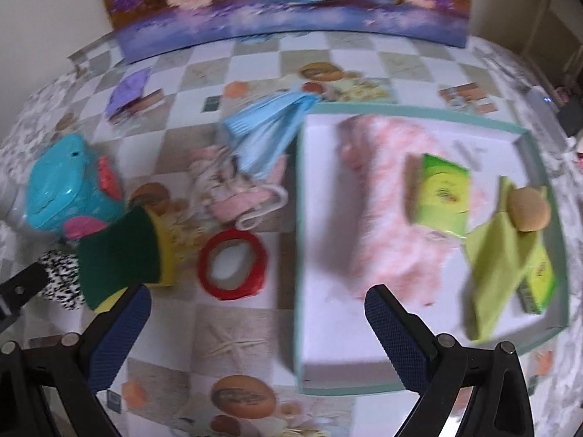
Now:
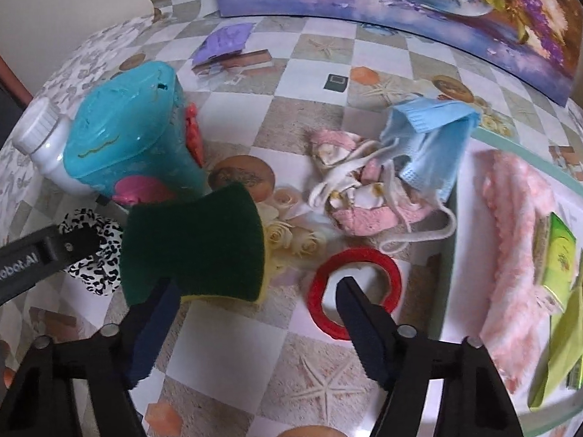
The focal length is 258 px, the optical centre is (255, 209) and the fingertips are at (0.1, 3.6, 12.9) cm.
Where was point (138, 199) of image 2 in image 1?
[82, 232]
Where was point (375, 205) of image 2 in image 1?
[227, 197]
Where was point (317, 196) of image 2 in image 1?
[194, 200]
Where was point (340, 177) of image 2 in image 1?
[202, 183]
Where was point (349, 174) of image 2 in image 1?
[210, 179]
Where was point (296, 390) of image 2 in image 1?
[212, 347]
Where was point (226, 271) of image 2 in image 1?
[138, 267]
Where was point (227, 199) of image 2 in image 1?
[133, 220]
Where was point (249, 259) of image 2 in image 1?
[152, 257]
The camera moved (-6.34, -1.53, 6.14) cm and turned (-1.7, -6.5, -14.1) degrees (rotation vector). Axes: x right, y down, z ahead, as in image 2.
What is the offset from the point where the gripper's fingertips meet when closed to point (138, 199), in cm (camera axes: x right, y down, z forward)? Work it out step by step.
Same point in image 1: (82, 232)
Lens distortion: too large to triangulate
Estimated depth ≈ 16.8 cm
Right of the camera ≈ -8.2 cm
Down from the camera ≈ -0.7 cm
Offset = (right, down, depth) − fingertips = (-8.2, -0.7, 16.8) − (0.1, 3.6, 12.9) = (-8.3, -4.3, 3.9) cm
Between the fingers? no
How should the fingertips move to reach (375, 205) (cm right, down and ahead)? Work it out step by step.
Same point in image 1: (227, 197)
Lens distortion: too large to triangulate
Estimated depth ≈ 13.6 cm
Right of the camera ≈ 6.9 cm
Down from the camera ≈ -0.2 cm
Offset = (right, down, depth) − fingertips = (6.9, -0.2, 13.6) − (0.1, 3.6, 12.9) = (6.8, -3.8, 0.7) cm
Between the fingers? no
